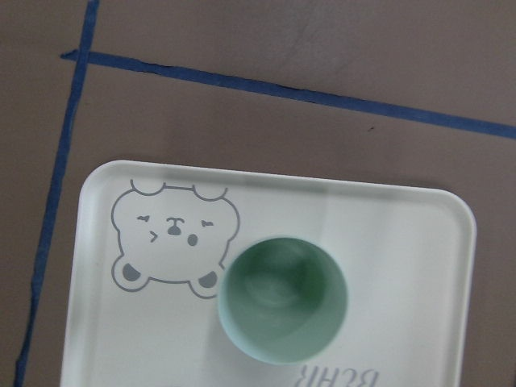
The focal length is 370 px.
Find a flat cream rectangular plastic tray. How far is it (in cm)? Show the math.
Pixel: (402, 234)
Edges: (72, 271), (467, 308)
Size in pixels = sqrt((467 - 72)^2 + (308 - 271)^2) = 397 px
True size: about 31.5 cm
Depth = focal length * true size / size in pixels = 370 * 31.5 / 397 = 29.4 cm
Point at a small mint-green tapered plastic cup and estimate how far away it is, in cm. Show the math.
Pixel: (281, 298)
Edges: (283, 237), (283, 364)
Size in pixels = 364 - 237 = 127 px
True size: about 10.0 cm
Depth = focal length * true size / size in pixels = 370 * 10.0 / 127 = 29.1 cm
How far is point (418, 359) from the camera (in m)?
0.298
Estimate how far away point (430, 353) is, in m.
0.298
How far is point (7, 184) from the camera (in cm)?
30.1
